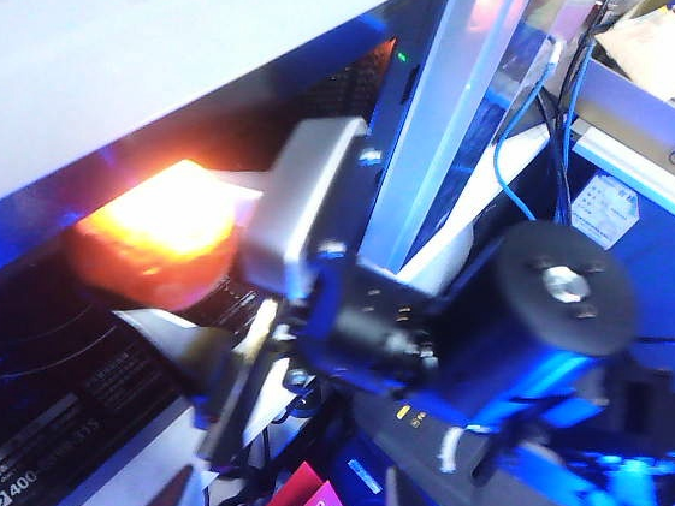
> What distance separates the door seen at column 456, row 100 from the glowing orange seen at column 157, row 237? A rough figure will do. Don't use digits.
eighteen centimetres
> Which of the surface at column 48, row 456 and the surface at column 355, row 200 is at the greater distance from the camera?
the surface at column 48, row 456
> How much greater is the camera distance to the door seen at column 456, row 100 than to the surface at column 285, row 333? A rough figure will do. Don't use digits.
five centimetres
